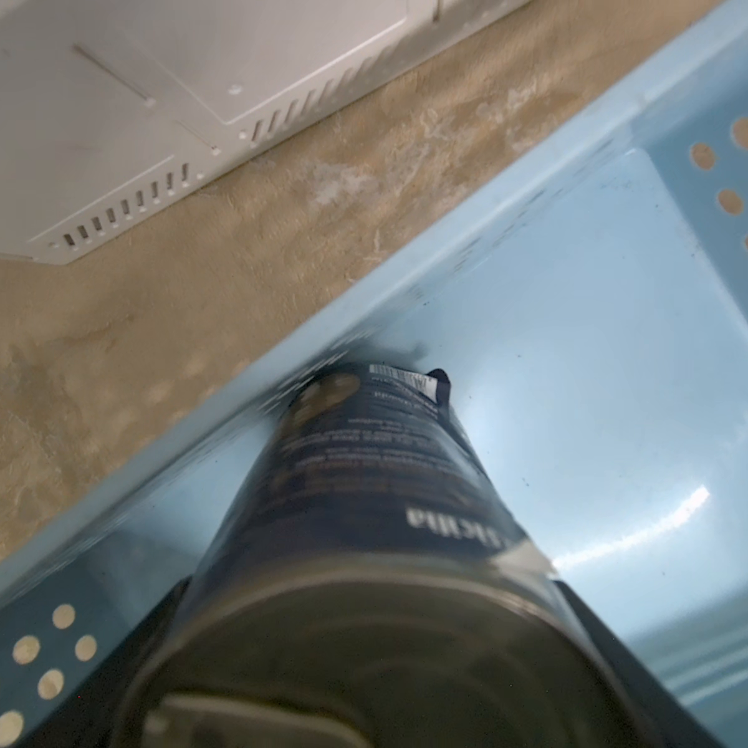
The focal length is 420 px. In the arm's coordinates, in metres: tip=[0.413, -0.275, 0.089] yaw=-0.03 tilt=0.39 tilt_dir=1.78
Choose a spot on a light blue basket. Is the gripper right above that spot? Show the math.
Light blue basket: at (687, 465)
Spot straight below the gripper: (395, 484)
Gap right in the picture ~ 0.106 m
Gap up in the picture ~ 0.010 m
Picture right, in the arm's axes = (cos(yaw), sin(yaw)) = (cos(-0.03), sin(-0.03)) = (1.000, -0.030)
Picture up, in the arm's axes = (-sin(yaw), cos(yaw)) = (0.030, 1.000)
Move = gap right * picture right + gap up * picture up = 0.106 * (1.000, -0.030) + 0.010 * (0.030, 1.000) = (0.106, 0.007) m
New position = tip + move = (0.413, -0.275) + (0.106, 0.007) = (0.519, -0.268) m
Distance to move = sqrt(0.106**2 + 0.007**2) = 0.106 m
Lined up (within 0.02 m)? 0.106 >= 0.02, so no
